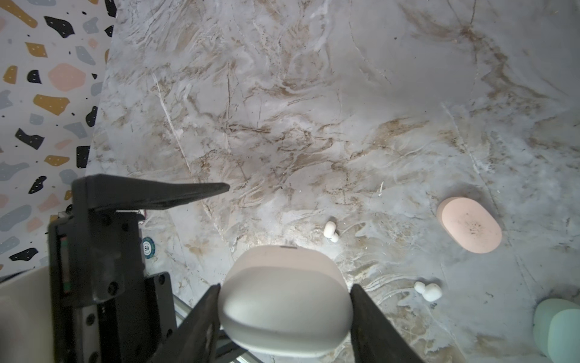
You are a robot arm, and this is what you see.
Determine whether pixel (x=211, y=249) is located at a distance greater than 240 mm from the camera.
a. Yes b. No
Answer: a.
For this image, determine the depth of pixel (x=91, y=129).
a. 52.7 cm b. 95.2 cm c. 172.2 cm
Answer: a.
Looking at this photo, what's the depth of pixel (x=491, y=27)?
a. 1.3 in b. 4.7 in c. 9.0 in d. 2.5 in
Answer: c.
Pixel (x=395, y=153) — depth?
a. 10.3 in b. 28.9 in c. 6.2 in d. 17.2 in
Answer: a.
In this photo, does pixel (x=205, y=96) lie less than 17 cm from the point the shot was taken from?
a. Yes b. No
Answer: b.
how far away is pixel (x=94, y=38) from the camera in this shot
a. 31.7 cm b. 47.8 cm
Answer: b.
